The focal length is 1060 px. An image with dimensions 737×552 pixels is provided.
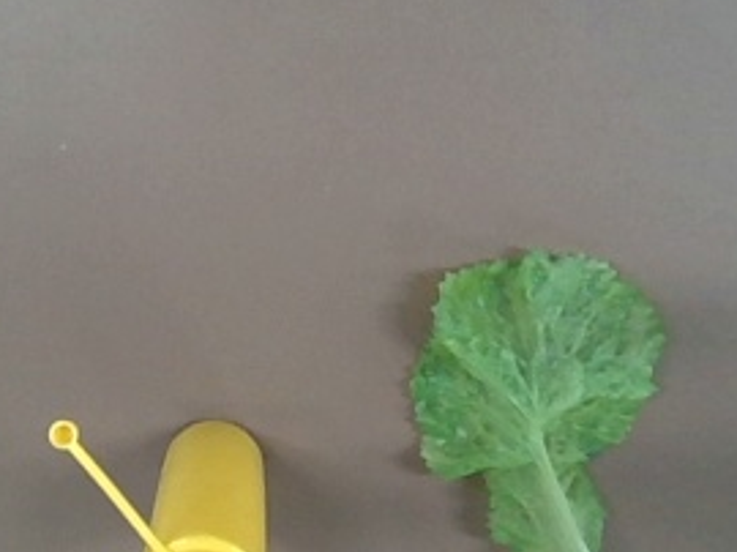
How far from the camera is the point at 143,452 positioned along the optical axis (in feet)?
1.661

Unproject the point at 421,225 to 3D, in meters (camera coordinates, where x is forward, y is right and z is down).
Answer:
(0.495, 0.024, -0.023)

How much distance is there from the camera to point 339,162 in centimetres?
48.7

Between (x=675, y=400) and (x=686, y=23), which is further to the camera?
(x=675, y=400)

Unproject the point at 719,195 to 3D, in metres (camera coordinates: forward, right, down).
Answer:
(0.501, 0.160, -0.037)

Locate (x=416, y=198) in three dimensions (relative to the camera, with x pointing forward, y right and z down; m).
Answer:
(0.492, 0.021, -0.036)

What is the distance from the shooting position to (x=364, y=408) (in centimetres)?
51.0

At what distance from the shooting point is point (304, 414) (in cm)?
50.8

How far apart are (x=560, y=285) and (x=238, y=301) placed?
0.149m

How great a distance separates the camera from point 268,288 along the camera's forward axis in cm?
49.5

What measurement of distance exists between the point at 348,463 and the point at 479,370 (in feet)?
0.274

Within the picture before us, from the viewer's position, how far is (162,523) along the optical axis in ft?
1.305

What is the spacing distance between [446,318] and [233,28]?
161mm

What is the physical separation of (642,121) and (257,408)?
22.2 cm

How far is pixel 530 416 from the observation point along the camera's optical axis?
0.490 m

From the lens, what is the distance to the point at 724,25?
1.598 ft

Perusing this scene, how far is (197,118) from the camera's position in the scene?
479mm

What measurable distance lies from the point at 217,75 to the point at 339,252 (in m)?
0.099

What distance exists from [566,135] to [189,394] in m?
0.213
